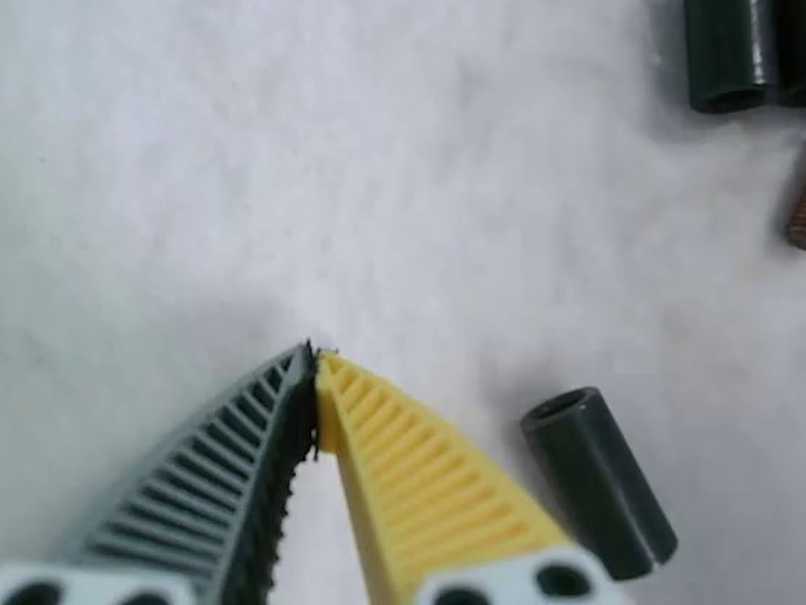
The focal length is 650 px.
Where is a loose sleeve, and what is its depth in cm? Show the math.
Location: (597, 482)
Endpoints: (559, 507), (638, 466)
Span in the image = sqrt((638 - 559)^2 + (507 - 466)^2) = 89 px
True span: about 1.8 cm
Distance from the camera = focal length * true span / span in the image = 650 * 1.8 / 89 = 13.1 cm
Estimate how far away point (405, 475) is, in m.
0.10
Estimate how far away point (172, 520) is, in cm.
8.5
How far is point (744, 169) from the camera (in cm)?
15.3
